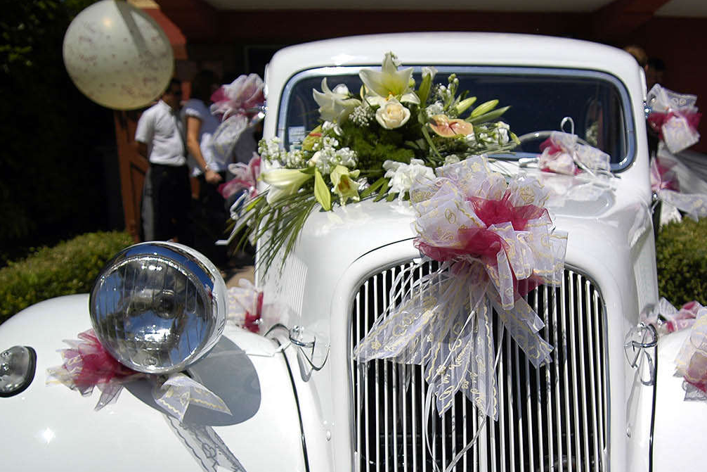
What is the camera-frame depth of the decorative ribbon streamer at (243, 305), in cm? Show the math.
Edge pixels: (245, 279), (245, 329)
Physical size across the line of sight ≈ 19.4 cm
Apparent size = 329 − 279 = 50 px
Focal length ≈ 770 px
Depth = focal length × physical size / apparent size = 770 × 19.4 / 50 = 298.8 cm
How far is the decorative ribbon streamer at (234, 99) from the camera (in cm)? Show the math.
Edge pixels: (211, 98), (264, 98)
Physical size across the line of sight ≈ 23.7 cm
Apparent size = 264 − 211 = 53 px
Depth = focal length × physical size / apparent size = 770 × 23.7 / 53 = 344.3 cm
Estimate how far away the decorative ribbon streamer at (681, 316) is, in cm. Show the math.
Edge pixels: (658, 308), (705, 308)
Physical size across the line of sight ≈ 16.2 cm
Apparent size = 705 − 658 = 47 px
Depth = focal length × physical size / apparent size = 770 × 16.2 / 47 = 265.4 cm
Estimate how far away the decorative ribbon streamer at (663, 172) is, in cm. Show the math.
Edge pixels: (655, 156), (655, 192)
Physical size across the line of sight ≈ 18.2 cm
Apparent size = 192 − 156 = 36 px
Depth = focal length × physical size / apparent size = 770 × 18.2 / 36 = 389.3 cm
